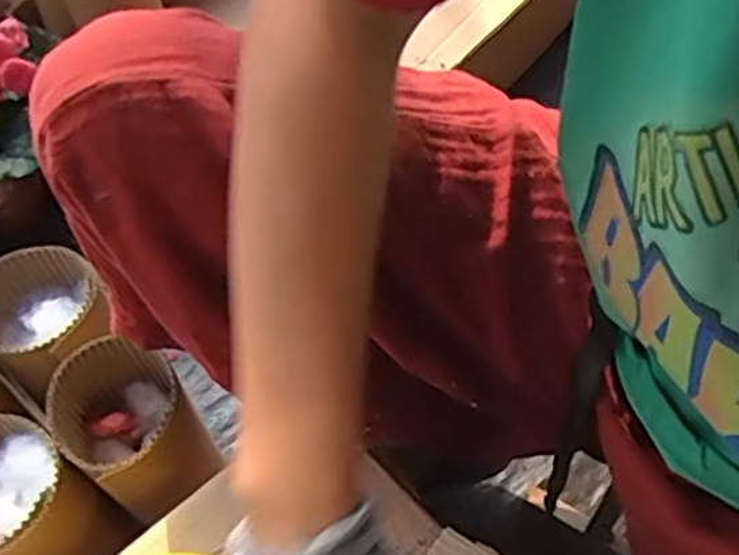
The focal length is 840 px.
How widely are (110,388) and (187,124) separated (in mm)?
289

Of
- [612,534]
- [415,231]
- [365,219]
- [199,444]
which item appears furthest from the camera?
[612,534]

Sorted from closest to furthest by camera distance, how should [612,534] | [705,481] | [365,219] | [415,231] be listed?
[365,219], [705,481], [415,231], [612,534]

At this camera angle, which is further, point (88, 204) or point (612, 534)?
point (612, 534)

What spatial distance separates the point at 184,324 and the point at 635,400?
23.0 centimetres

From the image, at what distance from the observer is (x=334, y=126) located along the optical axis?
32.0 cm

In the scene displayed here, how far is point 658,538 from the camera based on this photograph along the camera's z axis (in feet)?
1.433

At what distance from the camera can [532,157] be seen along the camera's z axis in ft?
1.469

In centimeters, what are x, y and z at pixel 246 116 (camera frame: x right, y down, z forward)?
(-4.7, -6.1, 32.3)

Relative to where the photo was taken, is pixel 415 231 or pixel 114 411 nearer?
pixel 415 231

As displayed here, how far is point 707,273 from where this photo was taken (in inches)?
9.90

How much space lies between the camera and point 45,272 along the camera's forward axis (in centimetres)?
63.5

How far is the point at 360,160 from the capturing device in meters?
0.329

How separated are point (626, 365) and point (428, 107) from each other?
16.9 cm

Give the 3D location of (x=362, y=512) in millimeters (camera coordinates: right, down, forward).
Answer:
(-3, 93, 332)

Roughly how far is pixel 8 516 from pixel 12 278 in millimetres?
185

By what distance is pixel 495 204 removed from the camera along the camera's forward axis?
0.445 meters

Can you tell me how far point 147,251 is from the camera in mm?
418

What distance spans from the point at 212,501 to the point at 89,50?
0.268 meters

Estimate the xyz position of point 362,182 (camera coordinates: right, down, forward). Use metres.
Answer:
(-0.003, -0.037, 0.333)

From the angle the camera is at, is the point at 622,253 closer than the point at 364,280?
Yes

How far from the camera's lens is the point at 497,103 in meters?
0.464

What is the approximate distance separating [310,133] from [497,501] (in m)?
0.520
